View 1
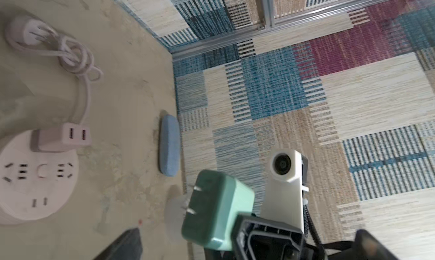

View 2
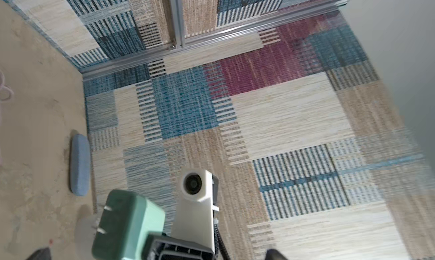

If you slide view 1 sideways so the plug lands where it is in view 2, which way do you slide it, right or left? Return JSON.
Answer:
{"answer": "left"}
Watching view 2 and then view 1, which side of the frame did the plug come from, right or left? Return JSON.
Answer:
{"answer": "left"}
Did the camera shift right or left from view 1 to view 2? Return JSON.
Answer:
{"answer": "right"}
